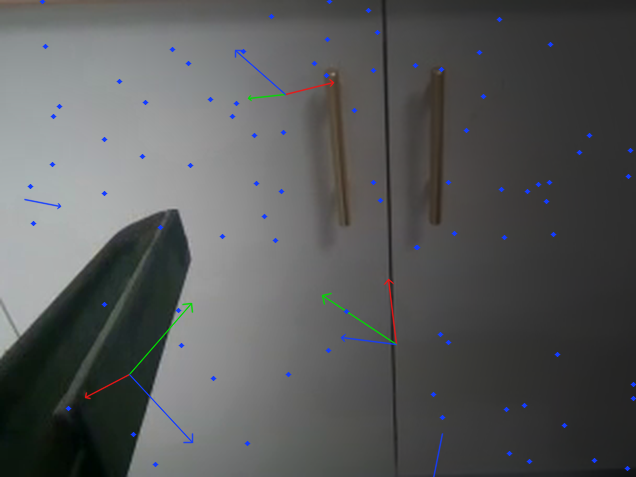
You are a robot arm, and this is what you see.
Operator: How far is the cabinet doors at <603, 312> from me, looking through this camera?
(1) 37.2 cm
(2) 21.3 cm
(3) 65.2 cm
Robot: 3
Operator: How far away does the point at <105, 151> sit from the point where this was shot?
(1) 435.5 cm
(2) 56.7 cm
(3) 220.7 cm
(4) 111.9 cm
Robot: 2
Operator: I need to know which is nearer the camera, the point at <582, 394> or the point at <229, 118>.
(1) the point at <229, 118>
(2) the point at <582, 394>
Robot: 1
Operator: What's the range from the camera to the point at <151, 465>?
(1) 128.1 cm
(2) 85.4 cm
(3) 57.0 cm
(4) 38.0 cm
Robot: 2
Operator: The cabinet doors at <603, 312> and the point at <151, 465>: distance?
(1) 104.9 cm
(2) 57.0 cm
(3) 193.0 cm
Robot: 2
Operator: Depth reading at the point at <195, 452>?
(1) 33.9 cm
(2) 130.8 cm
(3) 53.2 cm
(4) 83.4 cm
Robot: 4
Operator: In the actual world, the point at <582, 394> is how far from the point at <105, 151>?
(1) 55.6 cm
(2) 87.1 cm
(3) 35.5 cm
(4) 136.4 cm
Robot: 1
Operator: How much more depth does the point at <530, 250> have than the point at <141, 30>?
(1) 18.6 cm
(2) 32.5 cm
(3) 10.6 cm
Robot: 3
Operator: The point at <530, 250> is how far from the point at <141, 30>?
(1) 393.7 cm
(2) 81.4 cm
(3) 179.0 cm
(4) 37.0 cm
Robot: 4
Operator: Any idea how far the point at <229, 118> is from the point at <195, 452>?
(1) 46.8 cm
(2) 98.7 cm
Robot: 1
